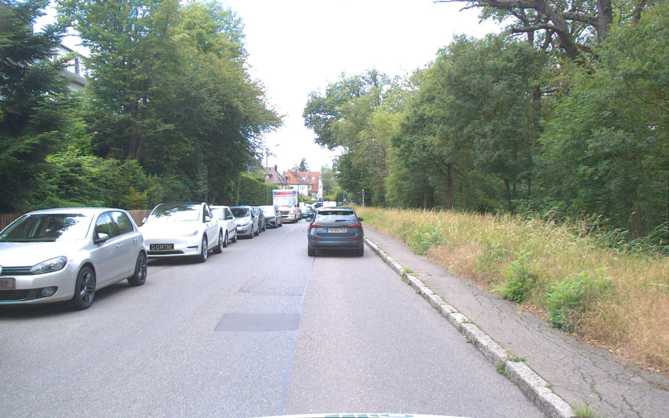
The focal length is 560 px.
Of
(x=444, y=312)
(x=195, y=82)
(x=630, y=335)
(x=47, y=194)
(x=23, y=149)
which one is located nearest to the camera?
(x=630, y=335)

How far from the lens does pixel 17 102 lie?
12.1 metres

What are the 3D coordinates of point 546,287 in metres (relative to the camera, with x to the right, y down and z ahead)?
(3.05, 1.14, 8.28)

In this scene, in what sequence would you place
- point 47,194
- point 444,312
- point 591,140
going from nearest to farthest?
point 444,312
point 591,140
point 47,194

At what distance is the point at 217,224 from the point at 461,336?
1214cm

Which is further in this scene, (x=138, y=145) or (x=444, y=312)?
(x=138, y=145)

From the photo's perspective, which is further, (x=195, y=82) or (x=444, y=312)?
(x=195, y=82)

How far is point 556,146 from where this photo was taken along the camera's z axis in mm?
17695

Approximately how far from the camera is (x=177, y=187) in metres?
25.3

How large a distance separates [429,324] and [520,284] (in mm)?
2218

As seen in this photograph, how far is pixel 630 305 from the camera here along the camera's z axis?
234 inches

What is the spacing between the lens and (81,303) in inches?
326

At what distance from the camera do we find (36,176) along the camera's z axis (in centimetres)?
1421

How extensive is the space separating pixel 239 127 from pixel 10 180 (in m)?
20.8

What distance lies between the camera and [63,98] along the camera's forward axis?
38.4 ft

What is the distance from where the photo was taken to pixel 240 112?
1114 inches

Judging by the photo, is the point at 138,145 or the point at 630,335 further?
the point at 138,145

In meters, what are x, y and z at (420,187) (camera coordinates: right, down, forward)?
(7.23, -1.54, 50.30)

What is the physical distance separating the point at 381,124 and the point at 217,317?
44642 millimetres

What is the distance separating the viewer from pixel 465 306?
8.01 m

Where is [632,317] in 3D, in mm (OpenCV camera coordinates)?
(3051, 1109, 5866)

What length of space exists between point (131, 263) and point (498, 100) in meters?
15.4

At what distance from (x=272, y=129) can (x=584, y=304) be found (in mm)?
27308
